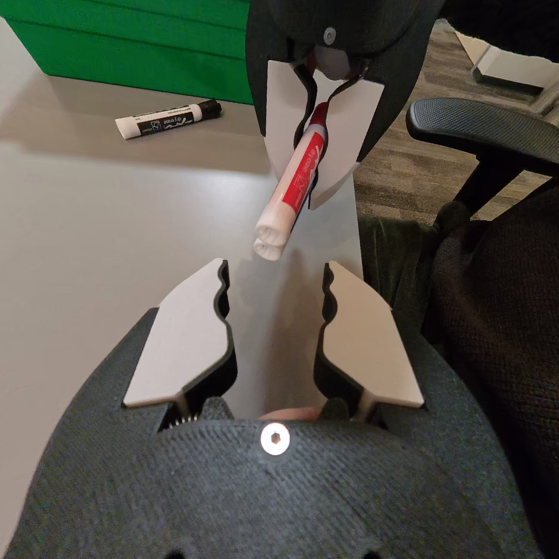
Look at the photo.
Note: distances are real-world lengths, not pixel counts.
d(the point at (59, 25), the point at (461, 235)) = 52 cm.
Euclidean distance the point at (198, 294) to the point at (182, 219) = 16 cm.
estimated depth of the point at (198, 294) = 10 cm.
nearer of the point at (461, 59) and the point at (59, 25) = The point at (59, 25).
depth separation the point at (37, 452) to the point at (447, 312) = 9 cm.
